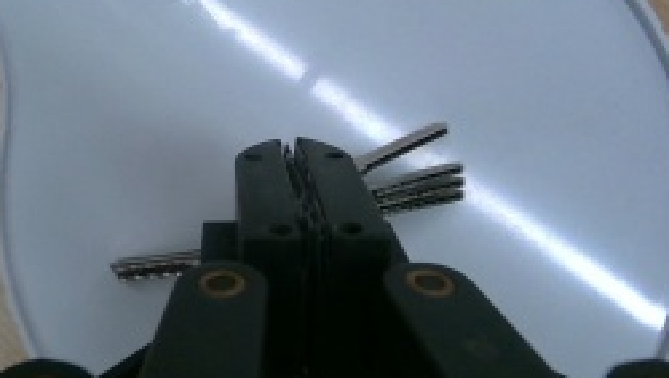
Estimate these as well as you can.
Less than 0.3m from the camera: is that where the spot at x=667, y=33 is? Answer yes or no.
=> yes
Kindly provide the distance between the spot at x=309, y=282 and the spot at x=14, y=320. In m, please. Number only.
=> 0.09
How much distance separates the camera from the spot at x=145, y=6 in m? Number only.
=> 0.14
